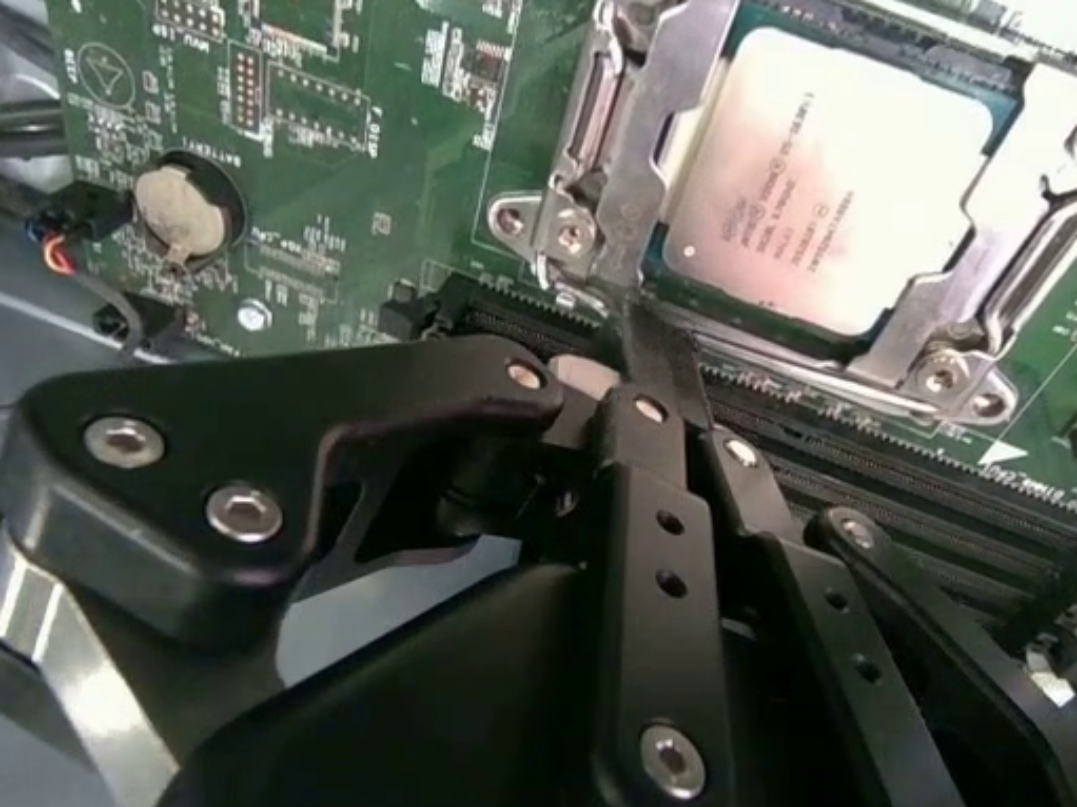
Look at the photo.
Q1. Scanning the image column by column from left to right, which do you reach first, the socket or the cpu?
A1. the socket

Q2. Were the cpu swapped with the socket, would the cpu move toward the left side of the frame?
A2. yes

